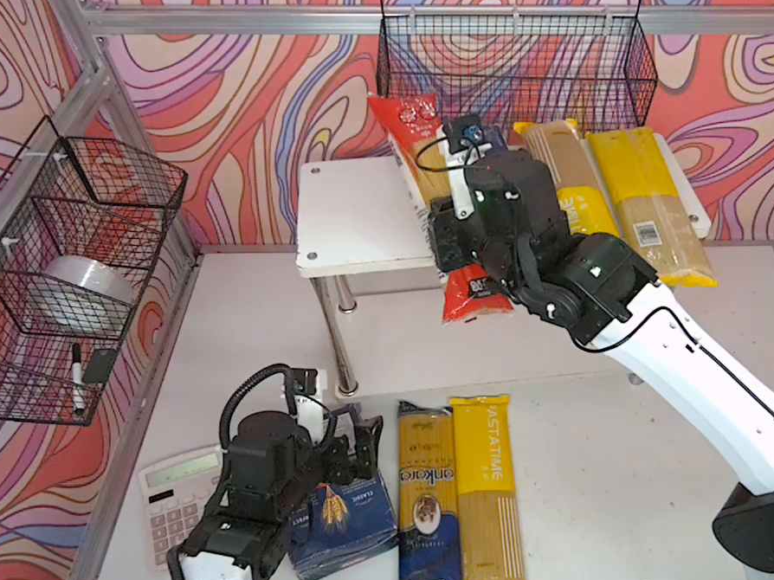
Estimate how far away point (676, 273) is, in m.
0.70
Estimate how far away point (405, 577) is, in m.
0.82
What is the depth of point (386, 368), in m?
0.98
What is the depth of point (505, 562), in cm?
83.5
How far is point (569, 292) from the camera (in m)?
0.50
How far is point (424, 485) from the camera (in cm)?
90.2
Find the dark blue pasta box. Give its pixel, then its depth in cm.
(342, 523), 82.0 cm
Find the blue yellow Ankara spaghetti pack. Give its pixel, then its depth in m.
(431, 544), 0.846 m
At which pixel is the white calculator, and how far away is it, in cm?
(176, 490), 89.1 cm
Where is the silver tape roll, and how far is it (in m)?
(112, 280), 0.747 m
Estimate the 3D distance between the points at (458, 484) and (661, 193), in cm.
48.6
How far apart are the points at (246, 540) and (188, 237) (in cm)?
79.2
